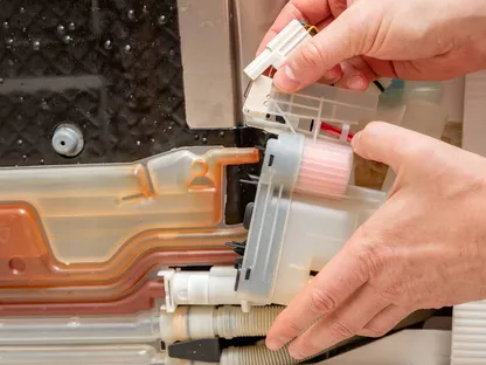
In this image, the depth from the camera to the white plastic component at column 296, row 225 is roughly fifty-six centimetres.
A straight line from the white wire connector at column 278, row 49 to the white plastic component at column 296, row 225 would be ten centimetres long.
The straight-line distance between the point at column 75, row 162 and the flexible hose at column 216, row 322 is thirteen centimetres.
